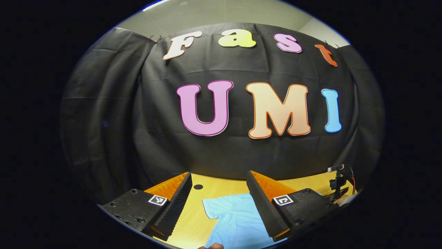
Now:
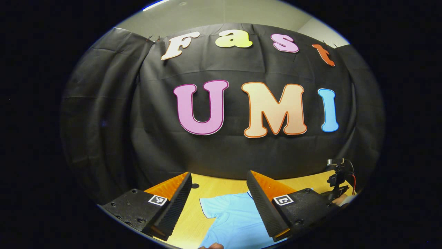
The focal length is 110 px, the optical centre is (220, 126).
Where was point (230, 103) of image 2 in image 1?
[234, 104]
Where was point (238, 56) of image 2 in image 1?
[242, 56]
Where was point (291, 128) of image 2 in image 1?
[295, 129]
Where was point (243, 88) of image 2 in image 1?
[247, 88]
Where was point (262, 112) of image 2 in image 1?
[267, 112]
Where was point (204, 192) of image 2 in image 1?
[207, 193]
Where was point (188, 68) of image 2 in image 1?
[191, 68]
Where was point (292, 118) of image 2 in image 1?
[297, 118]
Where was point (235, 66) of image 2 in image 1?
[239, 66]
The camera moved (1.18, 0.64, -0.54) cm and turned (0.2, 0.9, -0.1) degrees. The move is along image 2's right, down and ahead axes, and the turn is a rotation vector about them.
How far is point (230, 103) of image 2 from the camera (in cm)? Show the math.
In image 1: (234, 104)
Lens distortion: small
Corrected for the turn = (234, 104) rotated by (-0.2, -0.9, 0.1) degrees = (232, 104)
Shift in x = 232 − 230 = 2 px, too small to triangulate
Depth by eye ≈ 49.6 cm
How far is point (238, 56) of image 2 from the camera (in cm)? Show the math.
In image 1: (242, 56)
Lens distortion: too large to triangulate
Depth by eye ≈ 46.6 cm
